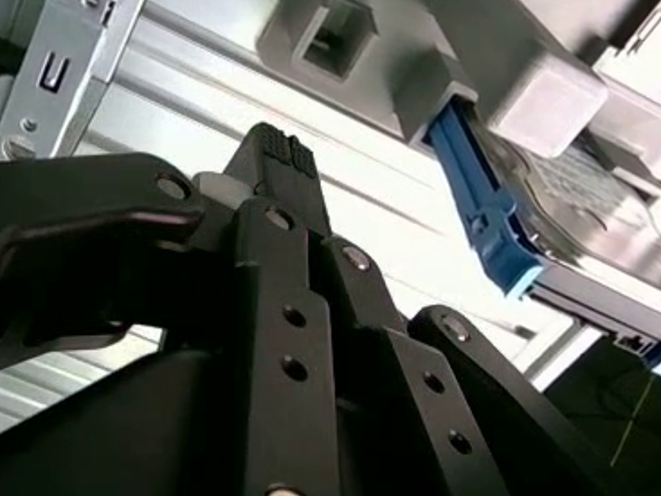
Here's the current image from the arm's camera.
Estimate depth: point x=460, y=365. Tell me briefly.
That's 11.7 cm.

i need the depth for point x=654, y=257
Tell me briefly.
The depth is 29.1 cm.

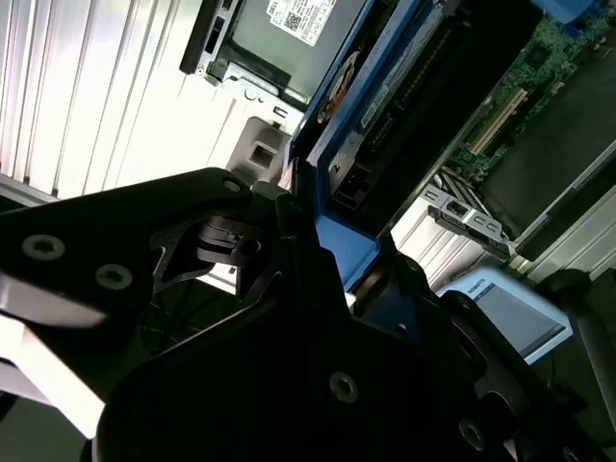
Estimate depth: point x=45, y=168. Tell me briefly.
That's 52.1 cm.

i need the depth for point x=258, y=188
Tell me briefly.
The depth is 12.2 cm.

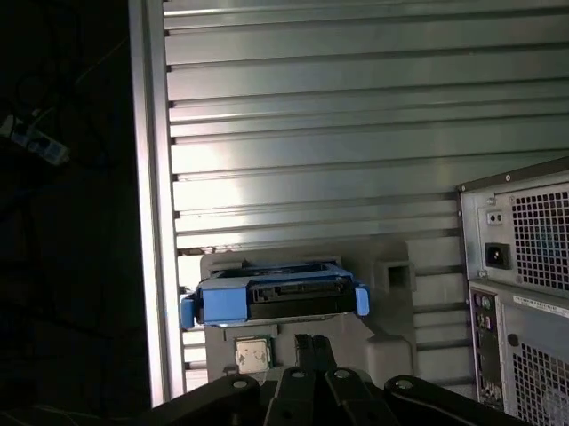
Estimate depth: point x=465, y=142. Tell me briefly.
That's 38.2 cm.

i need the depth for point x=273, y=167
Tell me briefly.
The depth is 37.7 cm.

